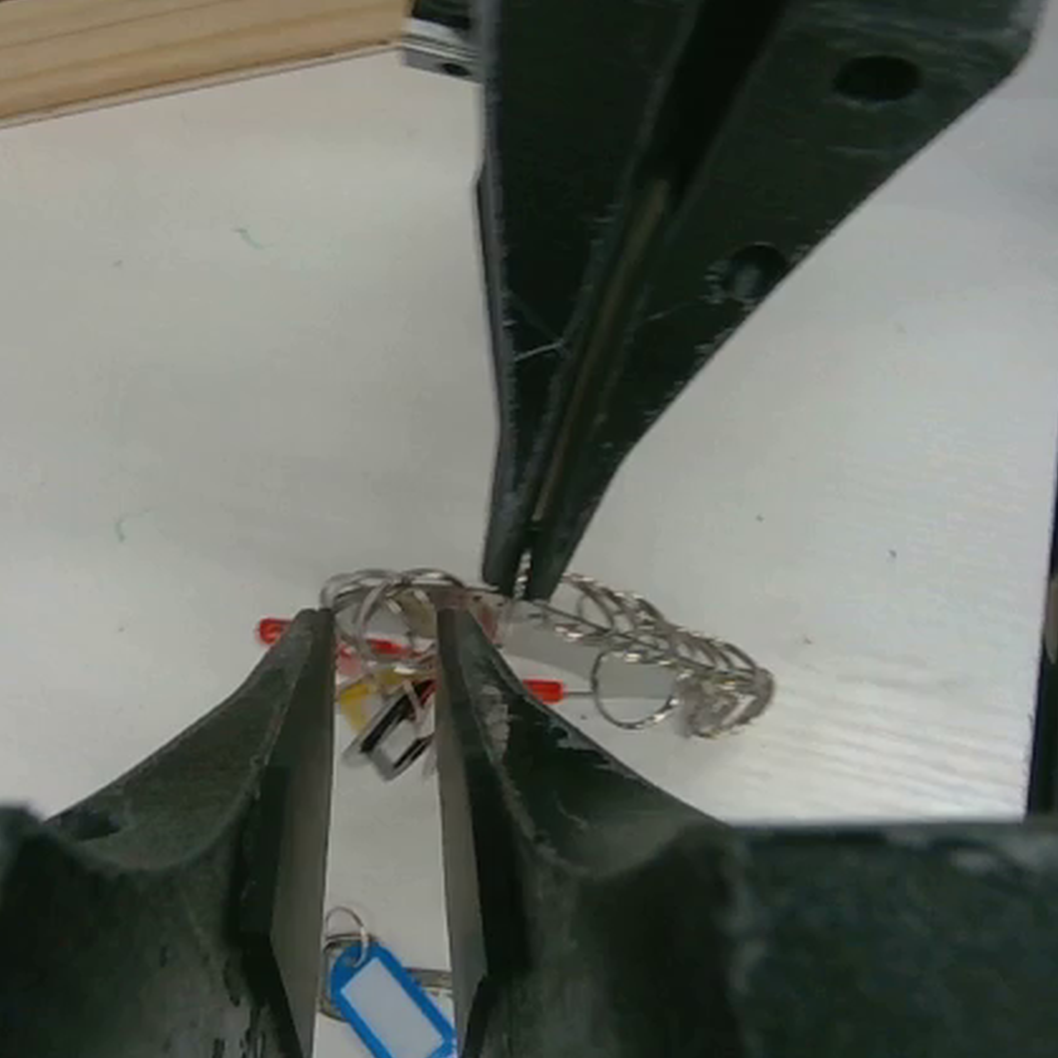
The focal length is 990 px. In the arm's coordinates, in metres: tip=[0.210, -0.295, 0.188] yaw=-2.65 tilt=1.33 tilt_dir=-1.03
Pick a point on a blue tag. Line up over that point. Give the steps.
Blue tag: at (395, 1018)
Where the gripper would land: (509, 798)
Gap right in the picture ~ -0.037 m
Gap up in the picture ~ -0.061 m
Picture right, in the arm's axes = (cos(yaw), sin(yaw)) = (cos(-2.65), sin(-2.65)) = (-0.882, -0.472)
Picture up, in the arm's axes = (-sin(yaw), cos(yaw)) = (0.472, -0.882)
Move = gap right * picture right + gap up * picture up = -0.037 * (-0.882, -0.472) + (-0.061) * (0.472, -0.882) = (0.004, 0.071) m
New position = tip + move = (0.210, -0.295) + (0.004, 0.071) = (0.214, -0.224) m
Distance to move = sqrt(0.004**2 + 0.071**2) = 0.071 m
Lined up before the move (within 0.02 m)? 0.071 >= 0.02, so no
